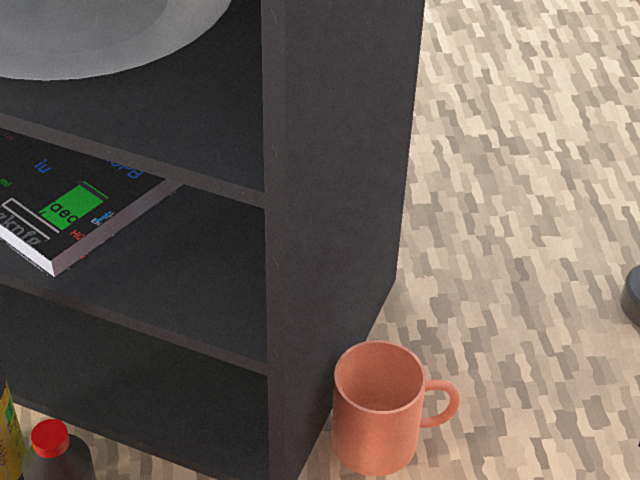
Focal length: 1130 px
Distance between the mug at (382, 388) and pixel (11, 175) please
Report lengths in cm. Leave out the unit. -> 40.4
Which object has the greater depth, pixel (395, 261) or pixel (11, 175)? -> pixel (395, 261)
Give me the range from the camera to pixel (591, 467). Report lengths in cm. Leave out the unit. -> 107.8
